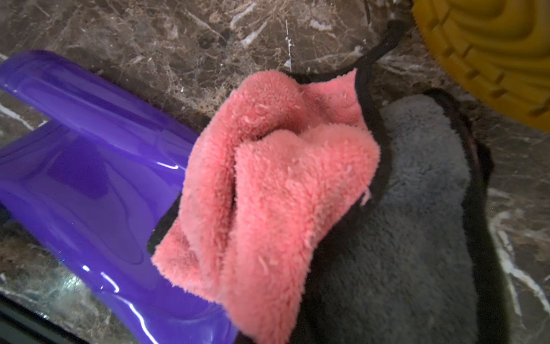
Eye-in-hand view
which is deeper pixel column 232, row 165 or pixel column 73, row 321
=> pixel column 73, row 321
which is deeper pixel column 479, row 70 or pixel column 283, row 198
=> pixel column 479, row 70
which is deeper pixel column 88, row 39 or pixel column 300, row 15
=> pixel column 88, row 39
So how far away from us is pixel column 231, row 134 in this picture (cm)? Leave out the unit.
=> 8.0
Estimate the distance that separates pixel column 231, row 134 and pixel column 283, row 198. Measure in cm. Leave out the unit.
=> 3.4
